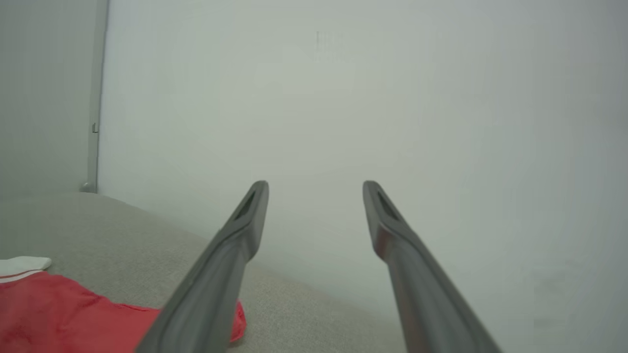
Q: At what distance from the camera does the point at x=363, y=306 appear? Round it.
A: ~0.61 m
Q: How far back from the lens is the point at x=313, y=149? Round it.
A: ~0.61 m
Q: Is the point at x=69, y=51 further back in the scene than the point at x=83, y=300? Reply YES or NO.
A: YES
Q: Estimate depth: the point at x=565, y=334. Round it.
A: ~0.48 m
Q: Let me know the depth of the point at x=93, y=133. Round it.
A: ~0.84 m
Q: What's the z-distance of the point at x=326, y=204 from the camera? Round it.
A: ~0.62 m
Q: What is the Euclidean distance between the point at x=326, y=204 and the point at x=313, y=149? Round it.
A: ~0.14 m
